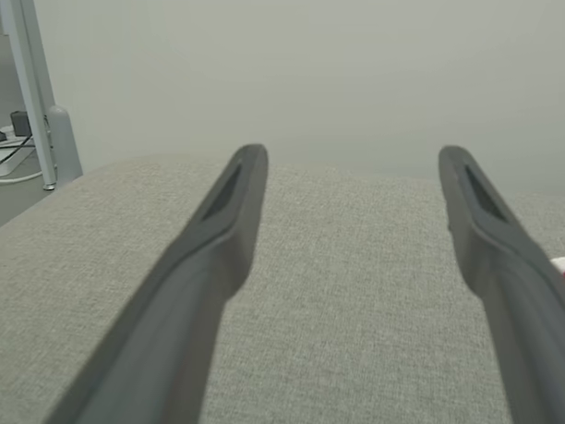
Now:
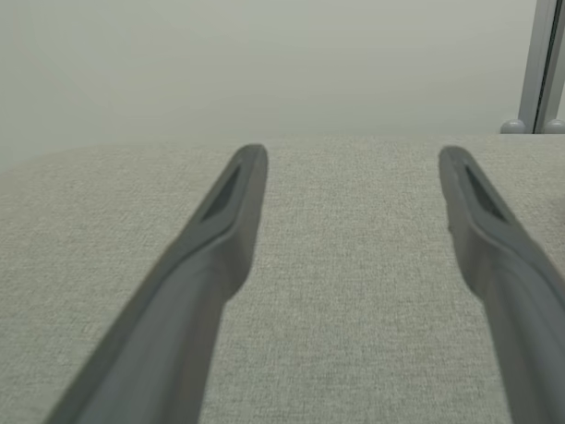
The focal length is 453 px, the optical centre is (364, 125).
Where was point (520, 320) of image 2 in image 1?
on the gripper
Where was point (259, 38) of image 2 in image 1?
[359, 61]
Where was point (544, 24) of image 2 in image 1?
out of view
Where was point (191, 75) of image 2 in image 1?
[283, 90]
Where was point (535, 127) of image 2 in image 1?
out of view
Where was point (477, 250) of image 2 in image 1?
on the gripper
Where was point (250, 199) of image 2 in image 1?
on the gripper
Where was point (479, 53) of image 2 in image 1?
out of view
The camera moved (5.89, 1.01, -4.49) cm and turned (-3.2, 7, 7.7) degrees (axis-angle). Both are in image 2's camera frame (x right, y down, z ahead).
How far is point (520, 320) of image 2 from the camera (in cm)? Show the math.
Match in image 1: it moves with the camera, so can't triangulate
Depth ≈ 6.7 cm
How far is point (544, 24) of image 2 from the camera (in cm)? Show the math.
Match in image 1: out of view, so can't triangulate
Depth ≈ 68.5 cm
